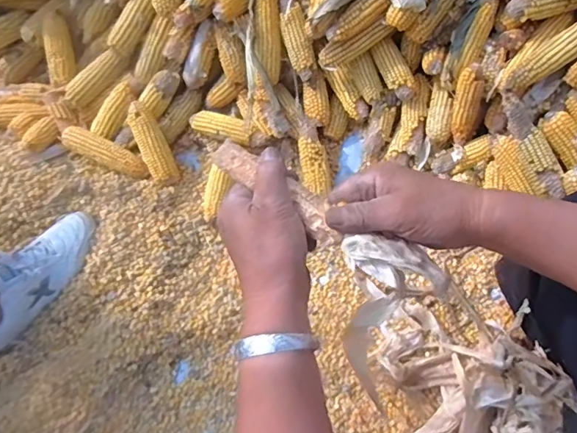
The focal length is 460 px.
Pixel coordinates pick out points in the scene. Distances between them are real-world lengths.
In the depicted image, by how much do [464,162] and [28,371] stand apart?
0.810m

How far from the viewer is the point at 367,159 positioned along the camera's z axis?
0.890 m

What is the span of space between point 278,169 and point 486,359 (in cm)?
51.4

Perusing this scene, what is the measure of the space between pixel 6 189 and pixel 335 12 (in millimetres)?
678

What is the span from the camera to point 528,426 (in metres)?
0.647

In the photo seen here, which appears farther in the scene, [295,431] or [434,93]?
[434,93]

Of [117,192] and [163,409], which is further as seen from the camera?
[117,192]

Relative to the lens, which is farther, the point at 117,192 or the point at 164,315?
the point at 117,192

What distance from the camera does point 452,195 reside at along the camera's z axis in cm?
31.9

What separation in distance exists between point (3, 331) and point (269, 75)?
0.616 metres

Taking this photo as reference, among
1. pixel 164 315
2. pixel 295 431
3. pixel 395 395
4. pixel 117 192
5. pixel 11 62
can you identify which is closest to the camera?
pixel 295 431

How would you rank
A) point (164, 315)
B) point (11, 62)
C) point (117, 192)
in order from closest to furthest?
point (164, 315), point (117, 192), point (11, 62)

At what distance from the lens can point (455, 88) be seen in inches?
29.49

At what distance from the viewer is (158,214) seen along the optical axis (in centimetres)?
91.3

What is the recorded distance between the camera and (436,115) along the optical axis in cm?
80.6

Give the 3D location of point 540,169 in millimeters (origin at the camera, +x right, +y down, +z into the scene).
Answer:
(396, -73, 667)

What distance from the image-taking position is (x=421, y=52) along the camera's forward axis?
2.624ft

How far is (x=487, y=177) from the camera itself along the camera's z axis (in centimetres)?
78.8

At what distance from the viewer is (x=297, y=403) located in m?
0.305

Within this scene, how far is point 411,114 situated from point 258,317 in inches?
24.57

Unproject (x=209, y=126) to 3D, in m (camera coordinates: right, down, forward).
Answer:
(-0.146, -0.177, 0.912)

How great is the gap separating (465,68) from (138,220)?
644 millimetres

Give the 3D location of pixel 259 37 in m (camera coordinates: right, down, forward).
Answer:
(-0.050, -0.333, 0.842)
